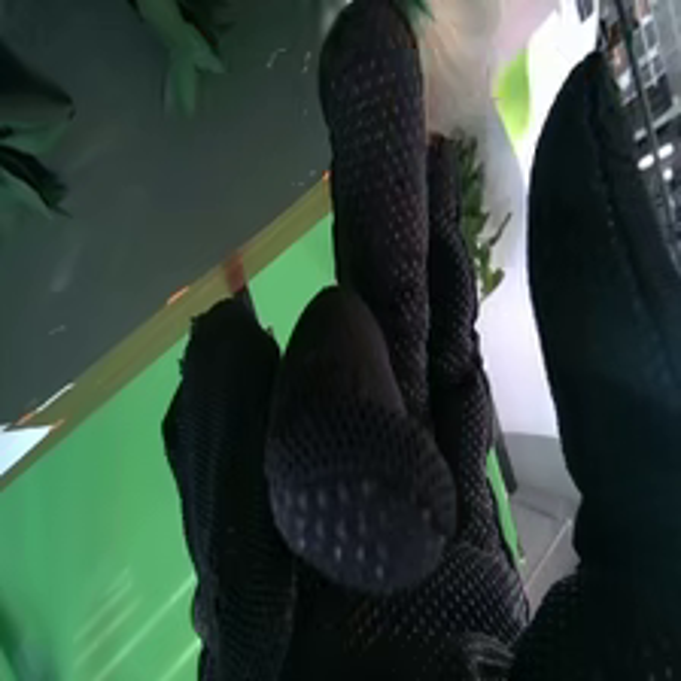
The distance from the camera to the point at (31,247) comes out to 13.1 centimetres.
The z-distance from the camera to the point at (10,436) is 24.8 centimetres.
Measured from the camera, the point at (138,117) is 12.2 centimetres away.
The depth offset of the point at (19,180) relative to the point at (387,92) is 3.2 centimetres.
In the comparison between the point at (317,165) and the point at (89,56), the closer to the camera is the point at (89,56).
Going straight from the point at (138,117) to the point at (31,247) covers 5.3 centimetres.
